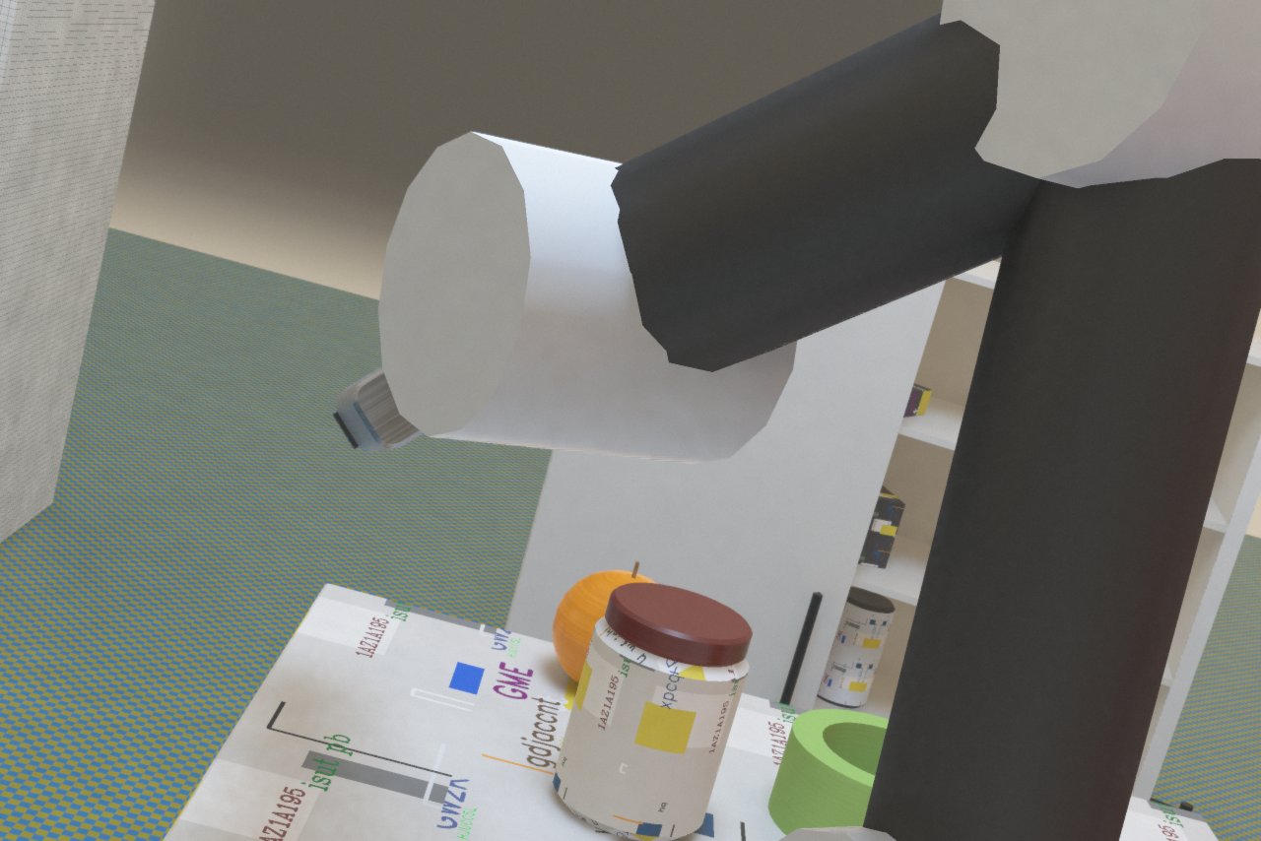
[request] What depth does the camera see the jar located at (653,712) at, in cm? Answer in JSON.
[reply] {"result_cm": 88.3}
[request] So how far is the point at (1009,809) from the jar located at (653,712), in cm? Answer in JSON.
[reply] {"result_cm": 40.9}
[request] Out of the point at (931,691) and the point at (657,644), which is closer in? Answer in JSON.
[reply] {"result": "point at (931,691)"}
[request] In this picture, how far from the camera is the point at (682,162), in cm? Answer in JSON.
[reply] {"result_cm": 52.8}
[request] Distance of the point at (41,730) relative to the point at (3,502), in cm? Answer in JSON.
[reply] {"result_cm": 59.7}
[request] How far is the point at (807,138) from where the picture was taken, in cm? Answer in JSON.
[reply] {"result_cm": 50.4}
